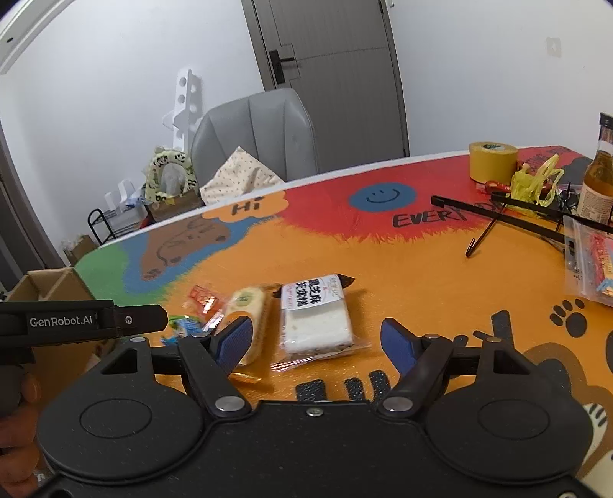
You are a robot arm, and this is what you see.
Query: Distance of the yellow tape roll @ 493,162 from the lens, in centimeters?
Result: 33.3
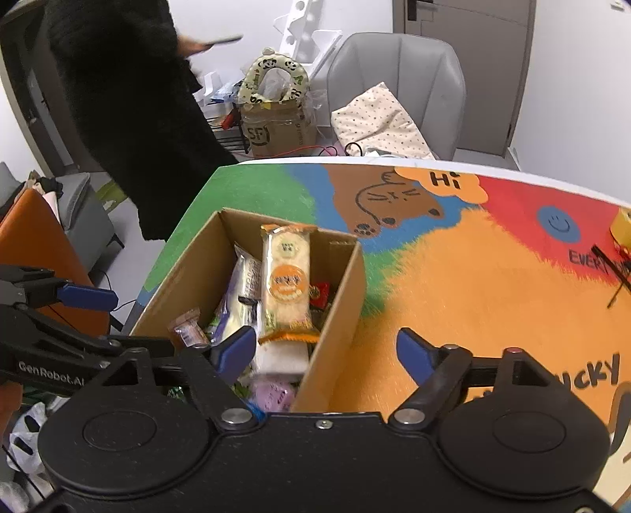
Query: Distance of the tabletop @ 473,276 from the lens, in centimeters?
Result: 33.6
